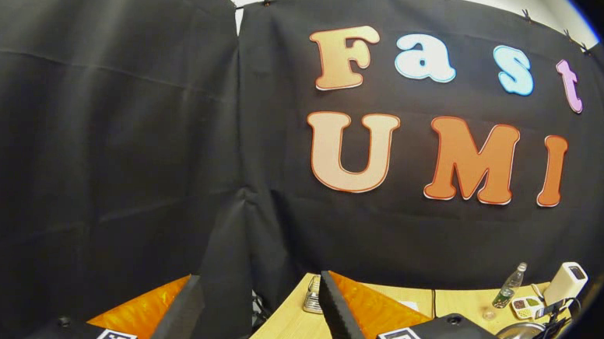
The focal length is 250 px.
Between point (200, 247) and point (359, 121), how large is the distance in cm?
70.4

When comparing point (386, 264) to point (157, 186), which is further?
point (386, 264)

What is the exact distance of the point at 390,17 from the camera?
0.754m

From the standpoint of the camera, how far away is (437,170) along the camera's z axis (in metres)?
0.729

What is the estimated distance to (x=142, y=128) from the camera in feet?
1.670

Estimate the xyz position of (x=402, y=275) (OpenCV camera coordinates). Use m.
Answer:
(0.371, 0.420, 0.764)

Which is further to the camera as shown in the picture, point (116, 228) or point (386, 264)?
point (386, 264)

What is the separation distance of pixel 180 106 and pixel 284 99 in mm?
422

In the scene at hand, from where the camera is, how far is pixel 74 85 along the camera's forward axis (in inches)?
12.69

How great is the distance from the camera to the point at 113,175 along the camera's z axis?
43.5 cm

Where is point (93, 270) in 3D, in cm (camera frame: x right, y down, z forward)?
(-45.3, 26.7, 36.4)

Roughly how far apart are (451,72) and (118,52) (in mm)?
1003

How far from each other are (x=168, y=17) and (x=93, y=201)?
63.0 centimetres

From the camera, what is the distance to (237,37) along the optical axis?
870mm

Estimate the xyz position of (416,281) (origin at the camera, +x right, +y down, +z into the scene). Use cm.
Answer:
(42.7, 44.6, 74.3)

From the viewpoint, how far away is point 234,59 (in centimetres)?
85.7

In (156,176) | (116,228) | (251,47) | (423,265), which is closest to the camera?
(116,228)

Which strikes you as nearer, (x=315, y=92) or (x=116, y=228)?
(x=116, y=228)

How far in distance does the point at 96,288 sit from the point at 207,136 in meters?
0.596

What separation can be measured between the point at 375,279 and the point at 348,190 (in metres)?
0.388

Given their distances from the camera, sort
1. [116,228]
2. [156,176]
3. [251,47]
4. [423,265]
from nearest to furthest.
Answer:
[116,228], [156,176], [423,265], [251,47]

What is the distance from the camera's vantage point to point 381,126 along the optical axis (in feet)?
2.612

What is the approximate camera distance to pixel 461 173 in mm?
698
